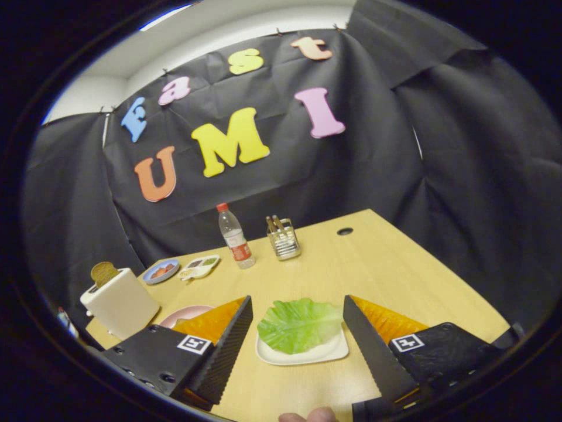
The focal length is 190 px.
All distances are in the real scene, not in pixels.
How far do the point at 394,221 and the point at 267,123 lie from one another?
2.812 feet

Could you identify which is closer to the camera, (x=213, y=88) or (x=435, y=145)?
(x=435, y=145)

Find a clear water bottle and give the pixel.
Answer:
[235,238]

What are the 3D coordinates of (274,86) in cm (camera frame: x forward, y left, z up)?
(77.7, 6.2, 74.6)

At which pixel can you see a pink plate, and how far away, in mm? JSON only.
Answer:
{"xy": [184, 313], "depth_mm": 341}

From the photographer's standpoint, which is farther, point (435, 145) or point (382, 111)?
point (382, 111)

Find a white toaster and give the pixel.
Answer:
[120, 303]

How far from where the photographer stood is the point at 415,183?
762 mm

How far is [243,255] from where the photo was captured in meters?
0.545

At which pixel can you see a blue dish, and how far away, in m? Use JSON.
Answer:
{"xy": [161, 271], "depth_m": 0.657}

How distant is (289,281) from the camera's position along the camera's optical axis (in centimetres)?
40.3

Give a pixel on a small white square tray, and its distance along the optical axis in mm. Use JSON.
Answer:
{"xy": [327, 353], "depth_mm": 171}

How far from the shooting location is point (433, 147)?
58.4cm

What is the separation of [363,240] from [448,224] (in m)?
0.596

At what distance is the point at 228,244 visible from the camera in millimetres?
544

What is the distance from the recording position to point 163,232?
96.4 centimetres

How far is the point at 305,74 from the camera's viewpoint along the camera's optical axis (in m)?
0.739

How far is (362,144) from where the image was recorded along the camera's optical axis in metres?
0.799

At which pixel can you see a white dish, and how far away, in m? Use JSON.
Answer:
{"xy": [199, 266], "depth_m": 0.632}

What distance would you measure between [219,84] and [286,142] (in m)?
0.592

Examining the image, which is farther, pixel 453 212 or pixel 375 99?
pixel 375 99

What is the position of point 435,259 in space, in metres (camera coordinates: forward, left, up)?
(0.255, -0.288, -0.106)

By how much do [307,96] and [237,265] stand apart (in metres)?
0.917
